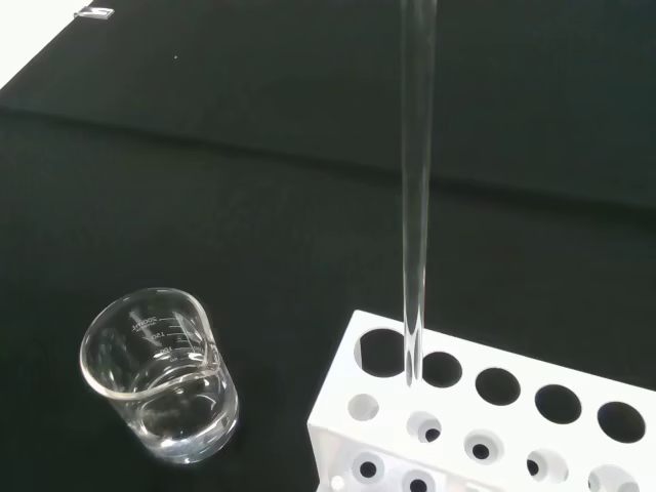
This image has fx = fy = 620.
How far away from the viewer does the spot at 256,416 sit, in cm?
41 cm.
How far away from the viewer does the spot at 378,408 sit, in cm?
31 cm.
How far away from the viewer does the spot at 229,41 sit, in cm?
71 cm.
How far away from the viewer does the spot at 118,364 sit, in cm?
37 cm.
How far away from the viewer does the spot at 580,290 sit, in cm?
45 cm.
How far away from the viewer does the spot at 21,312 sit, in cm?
48 cm.
